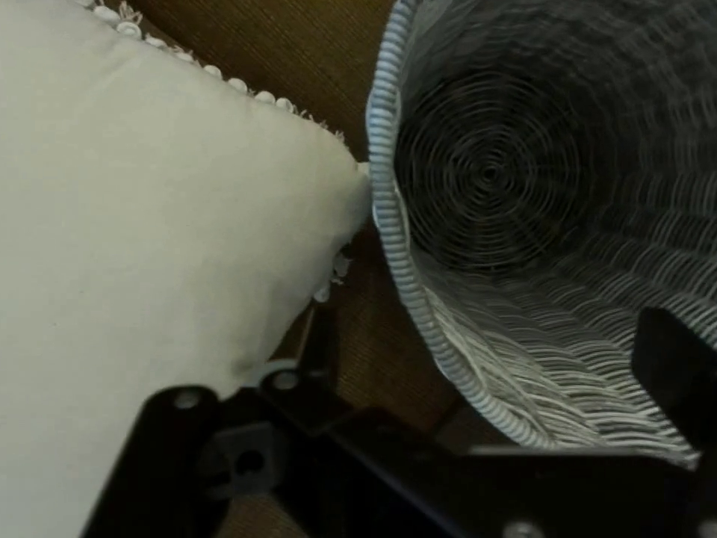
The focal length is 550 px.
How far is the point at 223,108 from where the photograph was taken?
33.5cm

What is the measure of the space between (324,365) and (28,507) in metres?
0.253

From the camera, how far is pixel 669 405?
13.8cm

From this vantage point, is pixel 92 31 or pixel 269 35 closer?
pixel 92 31

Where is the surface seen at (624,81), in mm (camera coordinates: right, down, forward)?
(200, -141, 405)

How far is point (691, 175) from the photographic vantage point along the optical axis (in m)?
0.391

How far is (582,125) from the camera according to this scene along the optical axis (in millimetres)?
463

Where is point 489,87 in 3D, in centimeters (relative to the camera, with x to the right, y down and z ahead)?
(11.0, -15.2, 45.7)

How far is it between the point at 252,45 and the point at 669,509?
0.443 meters

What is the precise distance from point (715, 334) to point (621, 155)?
7.02 inches

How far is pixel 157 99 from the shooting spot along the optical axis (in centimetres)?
31.1

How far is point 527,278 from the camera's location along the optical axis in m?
0.470

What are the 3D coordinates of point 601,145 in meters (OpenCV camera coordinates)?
(0.207, -0.105, 0.458)

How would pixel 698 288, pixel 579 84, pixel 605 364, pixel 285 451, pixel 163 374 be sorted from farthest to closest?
pixel 579 84 → pixel 698 288 → pixel 605 364 → pixel 163 374 → pixel 285 451

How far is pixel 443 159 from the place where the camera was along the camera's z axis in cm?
47.3

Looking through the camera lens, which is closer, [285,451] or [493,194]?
[285,451]

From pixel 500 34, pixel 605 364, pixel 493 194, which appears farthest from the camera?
pixel 493 194

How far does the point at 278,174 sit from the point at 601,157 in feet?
0.952

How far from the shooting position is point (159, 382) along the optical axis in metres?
0.298

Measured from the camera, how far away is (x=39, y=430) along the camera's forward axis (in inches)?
11.05

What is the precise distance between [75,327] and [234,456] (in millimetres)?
202

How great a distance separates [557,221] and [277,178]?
0.912 ft
